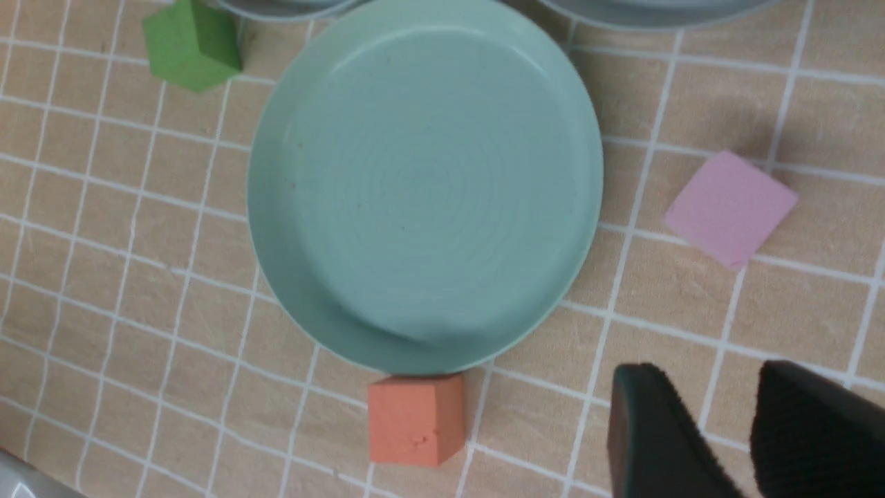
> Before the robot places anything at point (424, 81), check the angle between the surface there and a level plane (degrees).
1°
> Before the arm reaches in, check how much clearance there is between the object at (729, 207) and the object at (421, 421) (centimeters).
11.6 centimeters
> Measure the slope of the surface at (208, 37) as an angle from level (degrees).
87°
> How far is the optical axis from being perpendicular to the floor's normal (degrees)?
67°
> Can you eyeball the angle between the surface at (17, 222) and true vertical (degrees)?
90°
